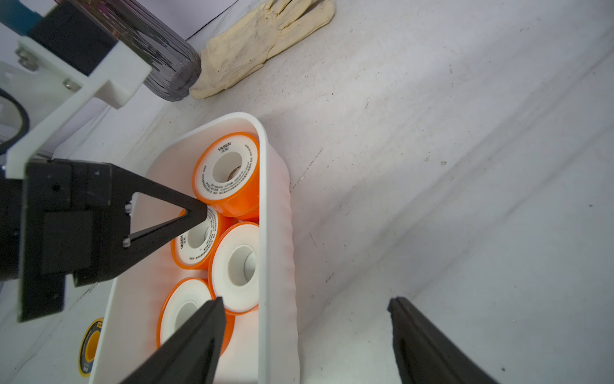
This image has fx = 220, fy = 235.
In the gripper frame, the vertical correction needed to align with the labelled orange spool at column 227, row 170 is 0.4 inches up.
To line the gripper up with the orange-white spool at column 233, row 269, it needs to move 2.6 inches to the left.
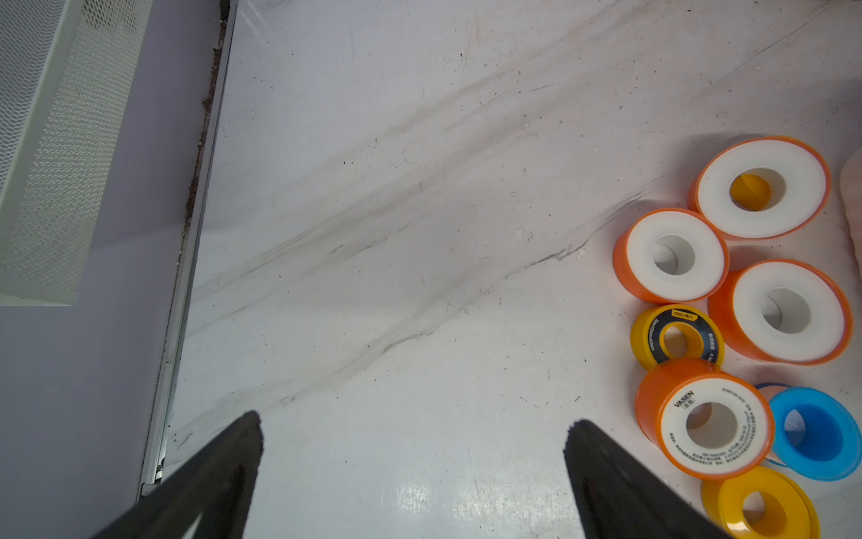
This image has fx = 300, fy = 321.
In the gripper frame, the vertical correction needed to align with the white perforated-metal basket at column 70, row 43 is 4.5 inches up.
To line the gripper up with the orange spool at column 705, row 416, it needs to move 8.2 inches to the right.
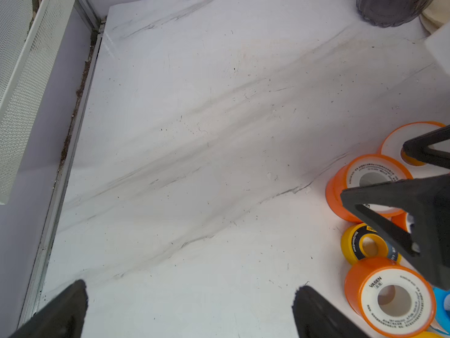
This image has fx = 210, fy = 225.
To line the gripper up with the yellow spool at column 363, row 243, it needs to move 8.0 inches to the right.
